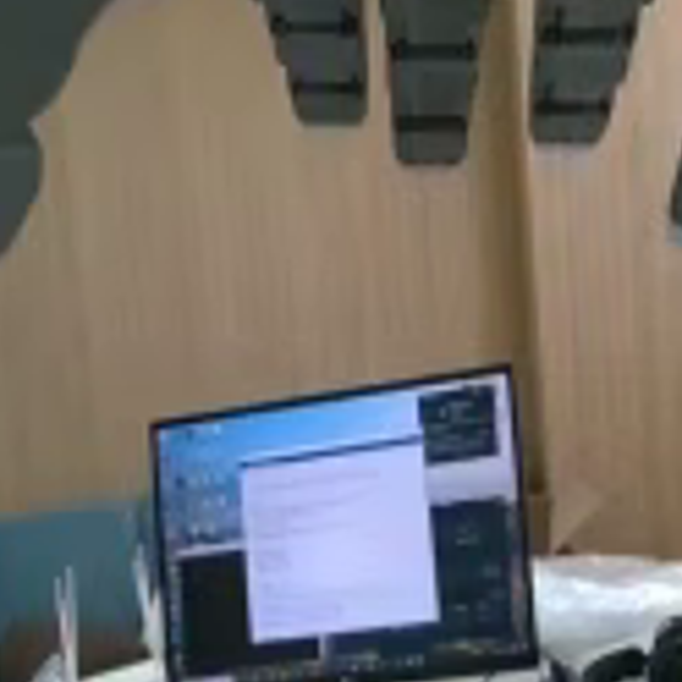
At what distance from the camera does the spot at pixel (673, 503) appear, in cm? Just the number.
250.0

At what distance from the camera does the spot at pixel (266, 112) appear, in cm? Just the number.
284.2

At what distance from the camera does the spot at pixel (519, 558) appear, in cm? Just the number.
102.9

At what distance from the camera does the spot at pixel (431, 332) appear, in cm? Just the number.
279.8

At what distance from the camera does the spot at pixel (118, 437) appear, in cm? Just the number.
283.2

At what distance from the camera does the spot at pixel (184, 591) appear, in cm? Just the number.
111.5

